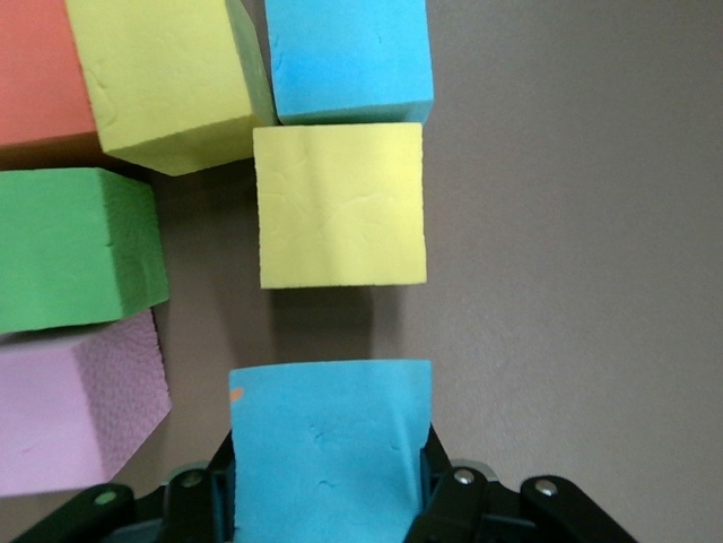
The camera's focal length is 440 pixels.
the surface at (183, 92)–the surface at (601, 194) distance	19.8 cm
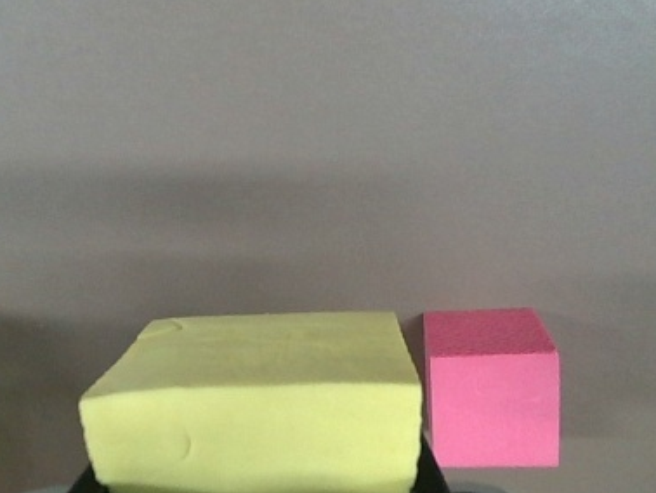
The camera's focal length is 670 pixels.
the surface at (391, 252)–the surface at (575, 346) distance	11.4 cm
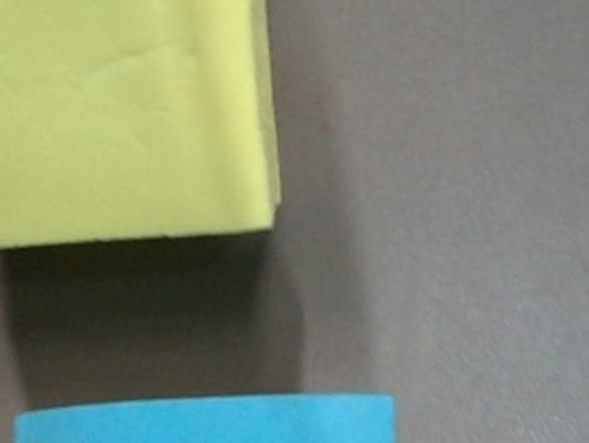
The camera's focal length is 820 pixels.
the surface at (357, 119)–the surface at (437, 5) distance	3.4 cm
